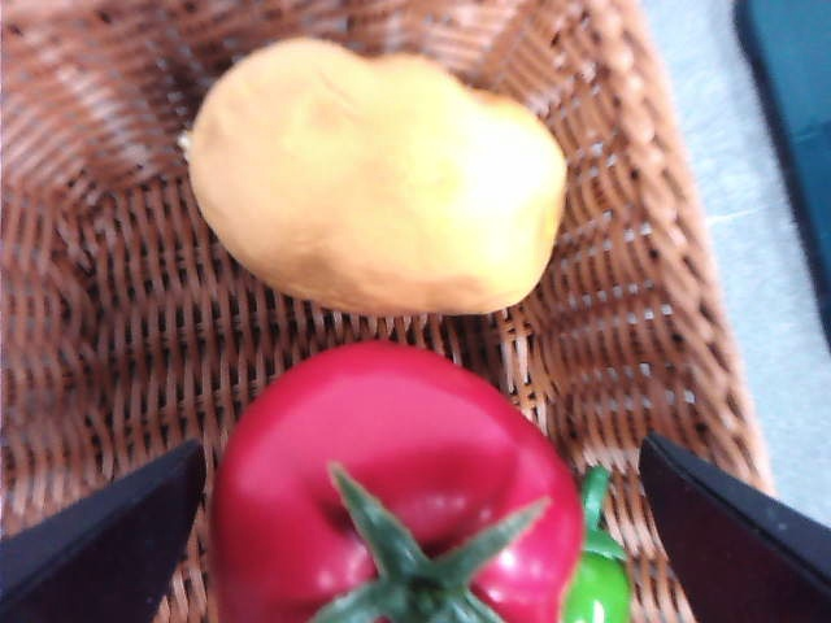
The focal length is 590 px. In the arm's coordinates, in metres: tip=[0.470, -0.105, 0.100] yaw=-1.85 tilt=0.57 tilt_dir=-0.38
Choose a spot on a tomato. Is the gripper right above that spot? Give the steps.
Tomato: pixel (396, 487)
Going straight down, the gripper lands at: (429, 453)
Error right in the image ≈ -0.007 m
Error up in the image ≈ -0.005 m
Image right, in the arm's axes = (cos(yaw), sin(yaw)) = (cos(-1.85), sin(-1.85)) = (-0.276, -0.961)
Image up, in the arm's axes = (-sin(yaw), cos(yaw)) = (0.961, -0.276)
Move = error right * image right + error up * image up = -0.007 * (-0.276, -0.961) + (-0.005) * (0.961, -0.276) = (-0.003, 0.008) m
New position = tip + move = (0.470, -0.105) + (-0.003, 0.008) = (0.467, -0.097) m
Length of the move = sqrt((-0.003)^2 + 0.008^2) = 0.009 m
Lined up (within 0.02 m)? 0.009 < 0.02, so yes
